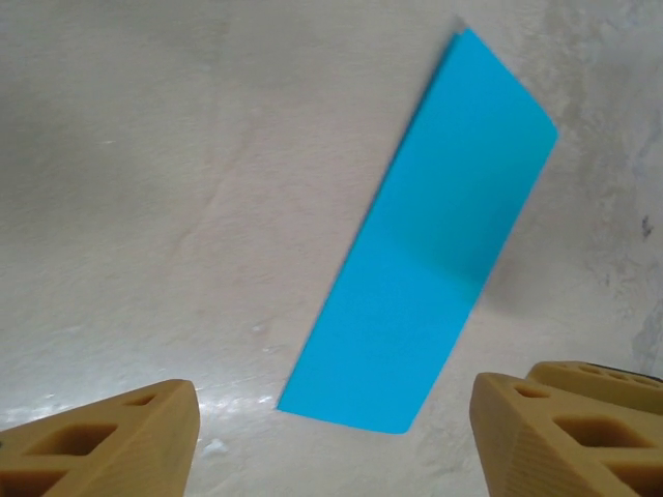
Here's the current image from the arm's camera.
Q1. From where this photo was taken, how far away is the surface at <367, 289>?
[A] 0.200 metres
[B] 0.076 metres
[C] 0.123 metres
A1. A

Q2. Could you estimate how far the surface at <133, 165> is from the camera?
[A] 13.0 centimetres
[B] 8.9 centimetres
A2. A

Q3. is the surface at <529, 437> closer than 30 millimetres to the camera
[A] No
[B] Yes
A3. A

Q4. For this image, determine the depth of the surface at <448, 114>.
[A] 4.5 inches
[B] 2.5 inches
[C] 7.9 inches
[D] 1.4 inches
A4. C

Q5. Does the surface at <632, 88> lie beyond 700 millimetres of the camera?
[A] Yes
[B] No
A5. B

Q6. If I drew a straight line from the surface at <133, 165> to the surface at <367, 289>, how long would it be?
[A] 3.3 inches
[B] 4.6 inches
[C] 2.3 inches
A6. B

